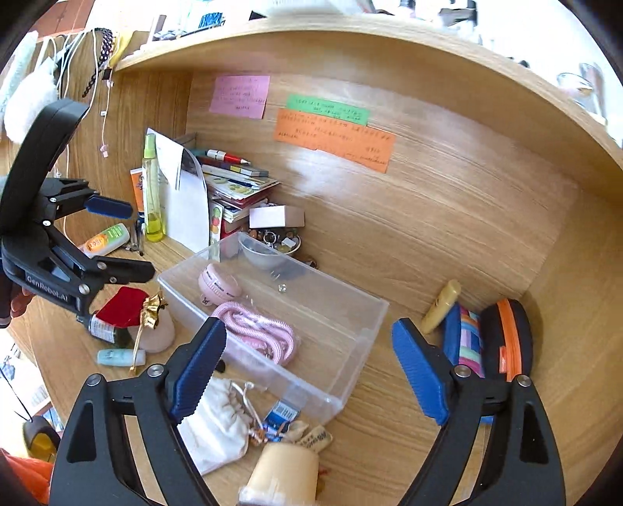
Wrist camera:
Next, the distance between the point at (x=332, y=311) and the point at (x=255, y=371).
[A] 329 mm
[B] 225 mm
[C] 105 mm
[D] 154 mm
[D]
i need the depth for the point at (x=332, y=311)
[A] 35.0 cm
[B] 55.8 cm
[A]
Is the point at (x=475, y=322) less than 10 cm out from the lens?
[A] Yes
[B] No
[B]
